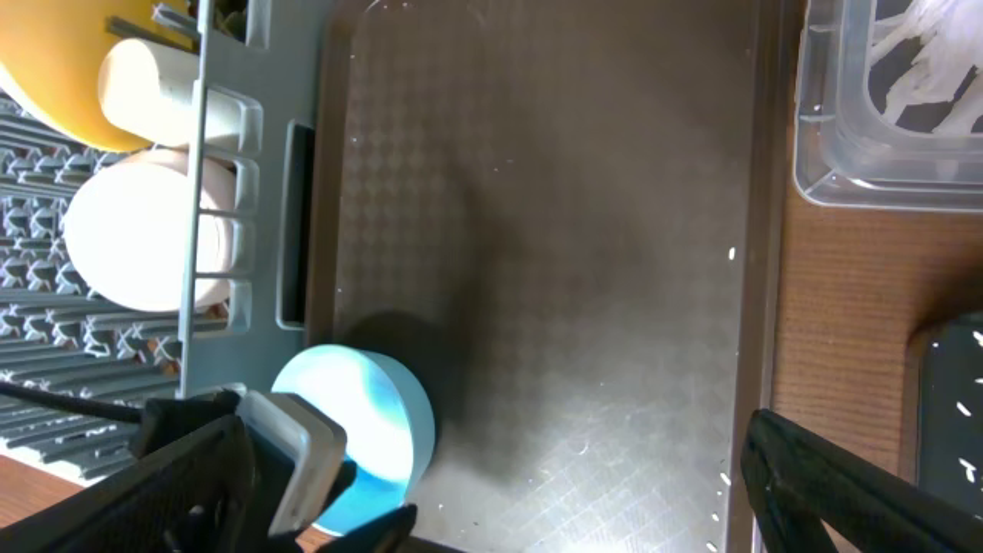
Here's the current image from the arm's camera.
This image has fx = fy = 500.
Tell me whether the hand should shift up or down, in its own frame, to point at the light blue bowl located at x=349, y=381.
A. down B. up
A
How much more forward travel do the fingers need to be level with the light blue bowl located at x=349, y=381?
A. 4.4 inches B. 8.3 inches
B
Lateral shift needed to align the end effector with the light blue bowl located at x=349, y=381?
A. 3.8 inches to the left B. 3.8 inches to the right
A
